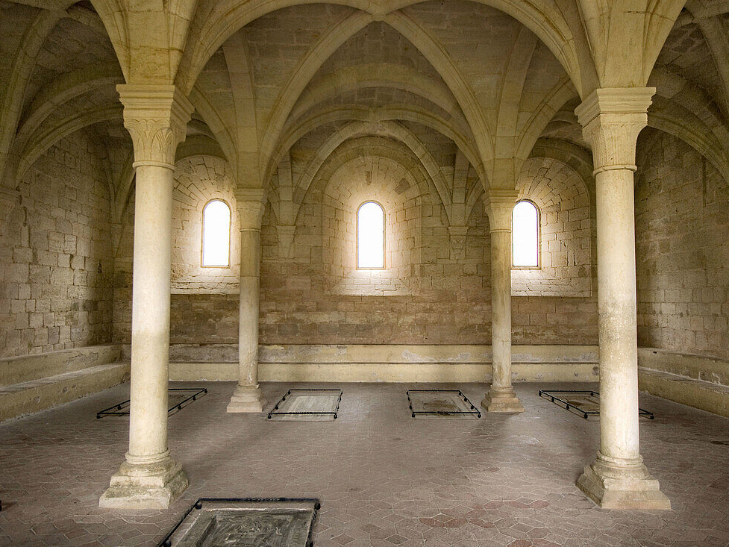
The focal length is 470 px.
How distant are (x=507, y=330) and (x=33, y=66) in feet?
30.2

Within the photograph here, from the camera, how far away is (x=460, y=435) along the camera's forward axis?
6909 mm

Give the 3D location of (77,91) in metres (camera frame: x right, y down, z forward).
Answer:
(-5.15, -3.27, 8.68)

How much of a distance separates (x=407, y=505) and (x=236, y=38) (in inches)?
278

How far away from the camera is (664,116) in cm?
905

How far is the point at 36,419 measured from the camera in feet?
26.3

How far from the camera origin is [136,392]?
15.6ft

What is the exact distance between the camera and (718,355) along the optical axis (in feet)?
30.0

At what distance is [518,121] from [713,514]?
6423 millimetres

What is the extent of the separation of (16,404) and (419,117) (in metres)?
9.22

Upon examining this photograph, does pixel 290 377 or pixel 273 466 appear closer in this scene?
pixel 273 466

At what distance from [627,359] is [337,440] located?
393 cm

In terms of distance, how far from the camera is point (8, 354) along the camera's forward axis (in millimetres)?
8822

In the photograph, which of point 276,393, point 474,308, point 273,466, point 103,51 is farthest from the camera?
point 474,308

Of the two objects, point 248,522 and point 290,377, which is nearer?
point 248,522

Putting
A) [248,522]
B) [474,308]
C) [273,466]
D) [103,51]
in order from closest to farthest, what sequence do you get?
[248,522] → [273,466] → [103,51] → [474,308]

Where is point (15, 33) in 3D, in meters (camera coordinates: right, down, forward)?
(-5.32, -3.66, 7.42)

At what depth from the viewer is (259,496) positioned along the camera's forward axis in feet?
15.4

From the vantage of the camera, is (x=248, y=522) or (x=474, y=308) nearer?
(x=248, y=522)

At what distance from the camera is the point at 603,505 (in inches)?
172

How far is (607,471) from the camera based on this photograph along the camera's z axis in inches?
179

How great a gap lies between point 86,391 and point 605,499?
9799 mm

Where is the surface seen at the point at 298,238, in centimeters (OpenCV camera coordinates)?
(-169, -91, 1236)
